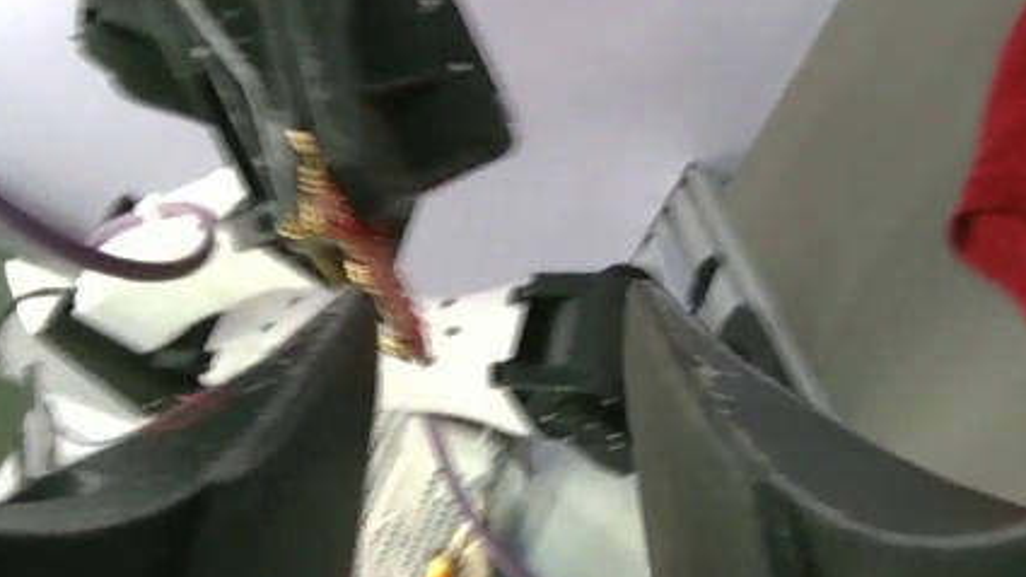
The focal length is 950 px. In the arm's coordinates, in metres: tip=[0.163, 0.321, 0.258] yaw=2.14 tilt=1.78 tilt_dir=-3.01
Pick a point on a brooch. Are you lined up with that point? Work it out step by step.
Brooch: pixel (348, 235)
Spot straight below the gripper: below the picture
Gap right in the picture ≈ -0.009 m
Gap up in the picture ≈ 0.014 m
Picture right, in the arm's axes = (cos(yaw), sin(yaw)) = (cos(2.14), sin(2.14)) = (-0.539, 0.842)
Picture up, in the arm's axes = (-sin(yaw), cos(yaw)) = (-0.842, -0.539)
Move = gap right · picture right + gap up · picture up = -0.009 · (-0.539, 0.842) + 0.014 · (-0.842, -0.539) = (-0.007, -0.015) m
Goal = tip + move = (0.163, 0.321) + (-0.007, -0.015) = (0.156, 0.306) m
Distance to move = √((-0.007)² + (-0.015)²) = 0.017 m
Lined up (within 0.02 m)? 0.017 < 0.02, so yes
